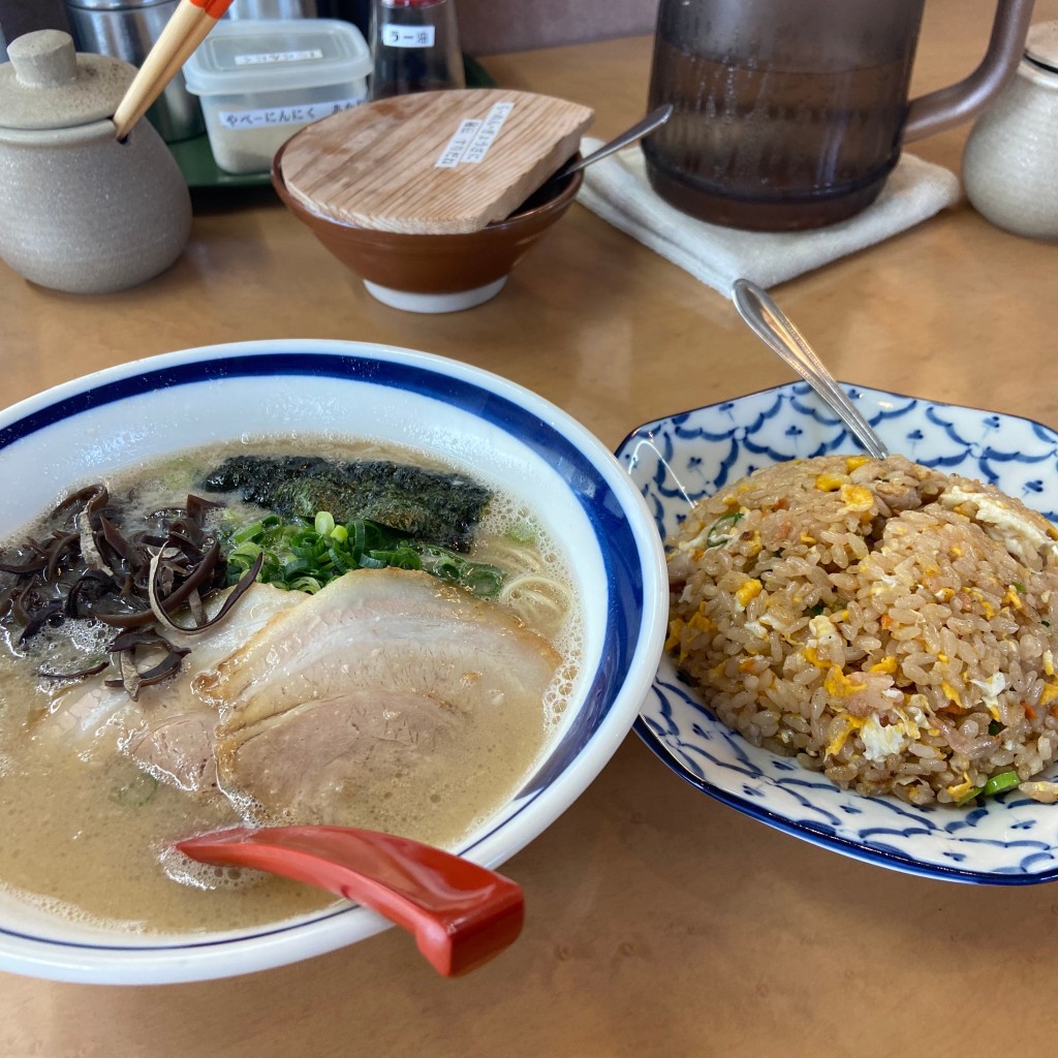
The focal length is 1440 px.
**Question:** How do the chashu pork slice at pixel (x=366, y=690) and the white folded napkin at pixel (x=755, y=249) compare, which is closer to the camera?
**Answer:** the chashu pork slice

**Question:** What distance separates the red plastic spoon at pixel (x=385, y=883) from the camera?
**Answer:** approx. 353 millimetres

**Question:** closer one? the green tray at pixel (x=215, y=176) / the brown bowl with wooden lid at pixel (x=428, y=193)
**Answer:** the brown bowl with wooden lid

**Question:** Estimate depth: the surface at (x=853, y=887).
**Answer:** approx. 431 millimetres

